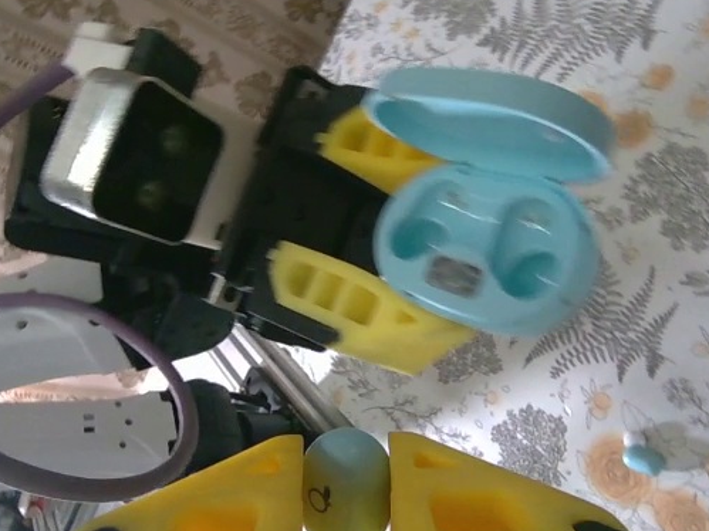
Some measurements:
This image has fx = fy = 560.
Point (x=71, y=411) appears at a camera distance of 41.1 cm.
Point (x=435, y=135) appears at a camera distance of 14.7 cm.
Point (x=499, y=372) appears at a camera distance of 42.5 cm.
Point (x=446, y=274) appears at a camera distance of 14.0 cm.
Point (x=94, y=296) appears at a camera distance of 28.8 cm.
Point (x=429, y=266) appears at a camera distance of 14.4 cm.
